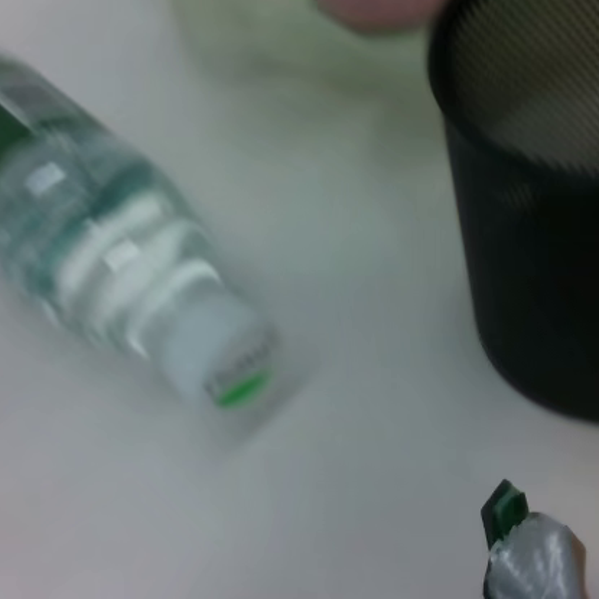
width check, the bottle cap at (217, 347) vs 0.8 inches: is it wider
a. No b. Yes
b

